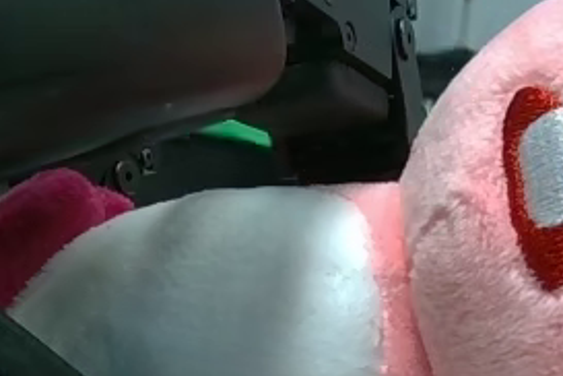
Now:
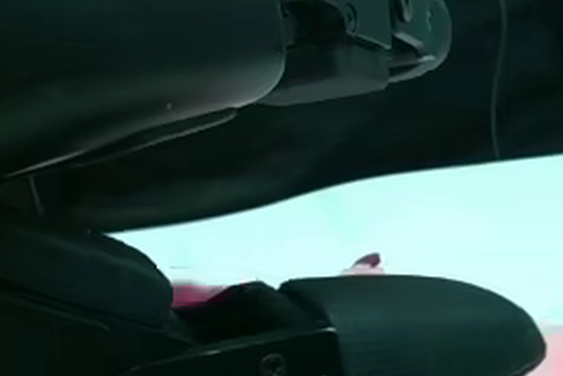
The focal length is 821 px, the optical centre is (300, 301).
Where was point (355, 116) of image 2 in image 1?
out of view
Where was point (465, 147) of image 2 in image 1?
out of view
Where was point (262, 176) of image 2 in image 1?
hidden
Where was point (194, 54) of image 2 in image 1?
on the gripper
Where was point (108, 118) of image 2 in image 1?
on the gripper
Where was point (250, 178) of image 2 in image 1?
hidden
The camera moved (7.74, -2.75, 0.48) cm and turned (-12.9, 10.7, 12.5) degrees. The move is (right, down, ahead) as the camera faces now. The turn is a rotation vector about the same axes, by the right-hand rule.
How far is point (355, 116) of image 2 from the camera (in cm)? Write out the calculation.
Match in image 1: out of view, so can't triangulate
Estimated depth: about 83.6 cm
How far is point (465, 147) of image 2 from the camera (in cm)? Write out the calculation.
Match in image 1: out of view, so can't triangulate
Estimated depth: about 84.1 cm
